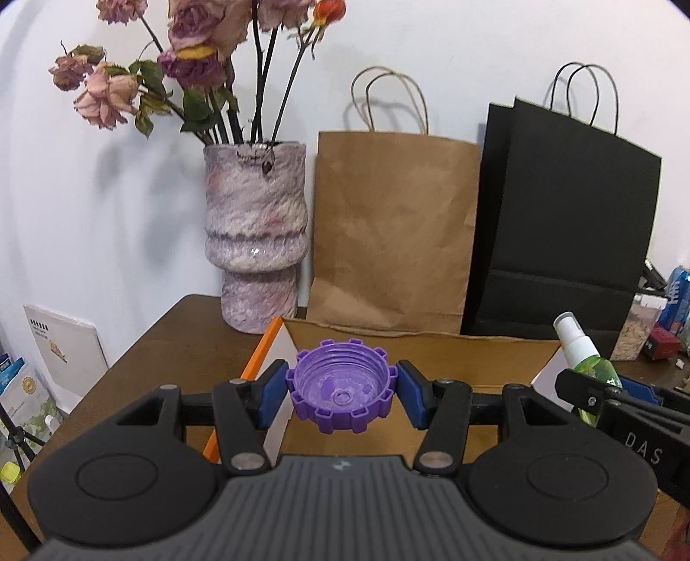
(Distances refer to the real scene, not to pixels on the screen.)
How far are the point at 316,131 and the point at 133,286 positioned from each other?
18.22 inches

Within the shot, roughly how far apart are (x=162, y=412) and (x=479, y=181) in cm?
41.2

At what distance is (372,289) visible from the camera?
406 millimetres

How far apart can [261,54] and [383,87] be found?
190 millimetres

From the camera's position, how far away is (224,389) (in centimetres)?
9.5

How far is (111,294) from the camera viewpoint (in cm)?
56.6

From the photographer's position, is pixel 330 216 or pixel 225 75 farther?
pixel 330 216

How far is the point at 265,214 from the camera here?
0.334 metres

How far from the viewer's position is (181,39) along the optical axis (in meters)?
0.180

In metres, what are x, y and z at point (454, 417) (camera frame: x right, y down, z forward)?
(0.030, 0.035, 0.079)

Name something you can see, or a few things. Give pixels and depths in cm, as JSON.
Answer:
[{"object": "bottle", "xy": [589, 365], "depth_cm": 14.5}, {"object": "open cardboard box", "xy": [431, 358], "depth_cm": 32.9}, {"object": "purple ribbed cap", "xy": [341, 386], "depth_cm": 14.3}, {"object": "brown paper bag", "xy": [395, 233], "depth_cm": 37.8}]

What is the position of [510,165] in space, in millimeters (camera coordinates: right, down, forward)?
(179, -131, 293)

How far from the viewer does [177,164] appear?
43.8 cm

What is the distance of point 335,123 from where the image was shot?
1.292 ft

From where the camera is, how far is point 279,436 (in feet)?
0.833

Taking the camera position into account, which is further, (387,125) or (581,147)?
(387,125)

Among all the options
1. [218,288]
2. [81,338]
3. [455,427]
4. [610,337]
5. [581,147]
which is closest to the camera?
[455,427]

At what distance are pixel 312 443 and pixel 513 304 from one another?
0.275 metres
